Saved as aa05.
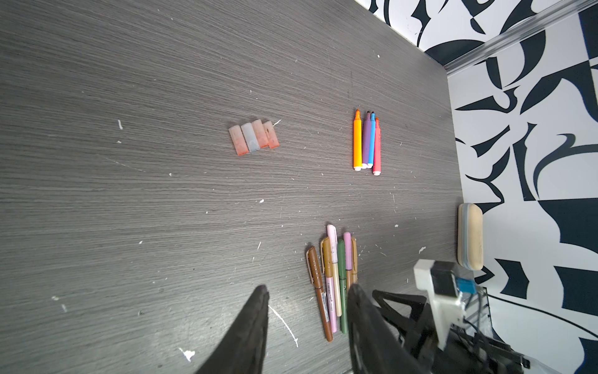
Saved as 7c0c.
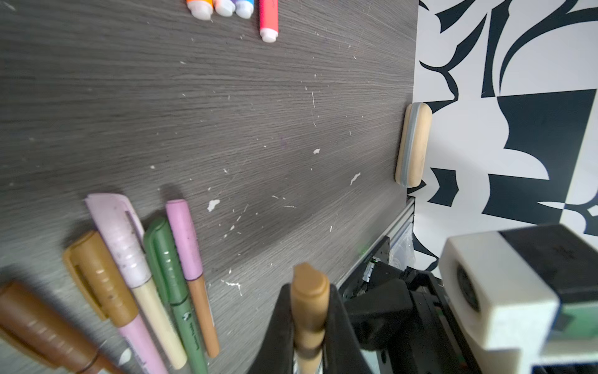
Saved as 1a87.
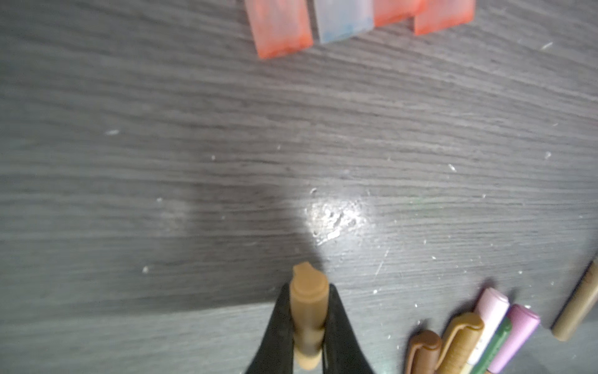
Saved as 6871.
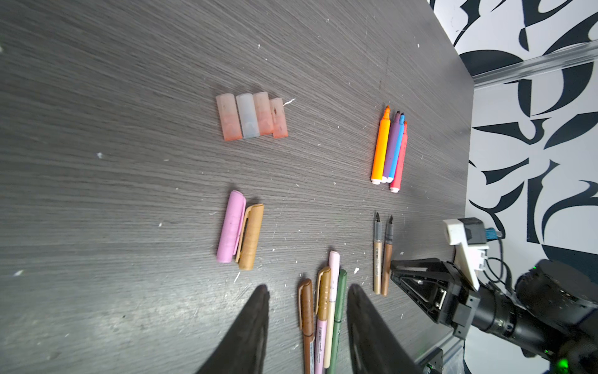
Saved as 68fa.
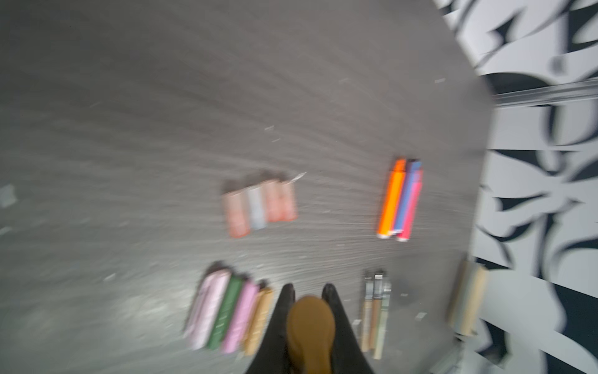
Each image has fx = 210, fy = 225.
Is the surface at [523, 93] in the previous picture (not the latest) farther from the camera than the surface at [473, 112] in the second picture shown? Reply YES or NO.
YES

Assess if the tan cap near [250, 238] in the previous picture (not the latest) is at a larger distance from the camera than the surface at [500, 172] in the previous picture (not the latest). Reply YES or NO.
NO

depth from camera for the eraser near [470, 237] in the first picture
around 23.3 inches

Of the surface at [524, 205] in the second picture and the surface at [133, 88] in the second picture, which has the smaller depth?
the surface at [133, 88] in the second picture

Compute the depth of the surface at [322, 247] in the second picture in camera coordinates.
around 11.7 inches

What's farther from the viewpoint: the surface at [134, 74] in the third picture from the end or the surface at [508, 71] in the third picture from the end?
the surface at [508, 71] in the third picture from the end

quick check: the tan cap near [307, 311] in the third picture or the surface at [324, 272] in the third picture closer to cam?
the tan cap near [307, 311] in the third picture

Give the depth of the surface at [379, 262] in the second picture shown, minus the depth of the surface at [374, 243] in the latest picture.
3.1 inches

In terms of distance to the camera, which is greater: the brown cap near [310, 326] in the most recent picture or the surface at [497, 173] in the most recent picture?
the surface at [497, 173] in the most recent picture

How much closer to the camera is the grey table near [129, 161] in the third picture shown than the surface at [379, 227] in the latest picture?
10.4 inches

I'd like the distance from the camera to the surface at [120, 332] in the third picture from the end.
around 3.3 inches

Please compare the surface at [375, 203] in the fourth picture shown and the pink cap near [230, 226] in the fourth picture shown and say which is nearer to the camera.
the pink cap near [230, 226] in the fourth picture shown

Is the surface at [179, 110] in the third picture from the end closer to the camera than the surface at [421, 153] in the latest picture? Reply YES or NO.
YES

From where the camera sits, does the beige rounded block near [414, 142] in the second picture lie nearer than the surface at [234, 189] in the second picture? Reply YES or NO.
NO

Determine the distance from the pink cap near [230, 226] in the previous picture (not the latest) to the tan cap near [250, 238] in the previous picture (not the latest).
around 0.9 inches

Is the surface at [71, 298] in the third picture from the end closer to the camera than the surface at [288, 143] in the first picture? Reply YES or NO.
YES

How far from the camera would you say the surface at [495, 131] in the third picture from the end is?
around 3.7 inches

